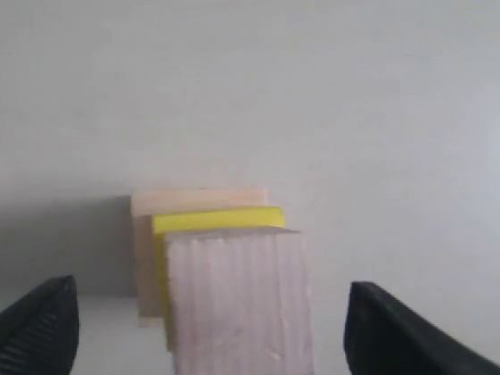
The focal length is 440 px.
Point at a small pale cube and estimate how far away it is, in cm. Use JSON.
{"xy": [239, 281], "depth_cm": 14.8}
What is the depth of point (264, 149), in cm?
33.9
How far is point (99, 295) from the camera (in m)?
0.326
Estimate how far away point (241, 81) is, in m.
0.336
